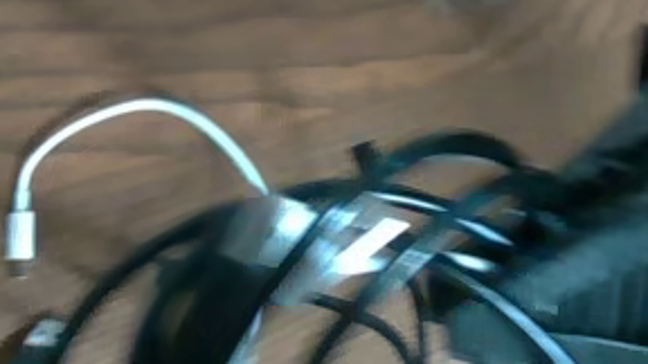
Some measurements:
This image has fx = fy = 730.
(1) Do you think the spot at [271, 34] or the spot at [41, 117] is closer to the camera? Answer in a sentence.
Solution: Looking at the spot at [271, 34] and the spot at [41, 117], what sits nearer the lens is the spot at [41, 117].
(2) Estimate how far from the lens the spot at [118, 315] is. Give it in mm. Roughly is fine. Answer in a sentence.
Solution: From the viewpoint of this photo, the spot at [118, 315] is 279 mm away.
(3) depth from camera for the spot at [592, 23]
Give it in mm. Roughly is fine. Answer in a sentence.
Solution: In camera coordinates, the spot at [592, 23] has a depth of 560 mm.
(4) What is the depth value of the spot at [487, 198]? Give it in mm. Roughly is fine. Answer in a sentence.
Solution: The spot at [487, 198] has a depth from the camera of 156 mm.
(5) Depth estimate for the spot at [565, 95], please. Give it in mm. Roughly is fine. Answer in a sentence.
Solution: The spot at [565, 95] appears at a camera distance of 522 mm.
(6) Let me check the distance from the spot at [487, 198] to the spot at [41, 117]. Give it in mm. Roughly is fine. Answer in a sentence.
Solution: The distance of the spot at [487, 198] from the spot at [41, 117] is about 184 mm.
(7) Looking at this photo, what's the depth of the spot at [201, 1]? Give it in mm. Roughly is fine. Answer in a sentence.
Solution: From the viewpoint of this photo, the spot at [201, 1] is 330 mm away.
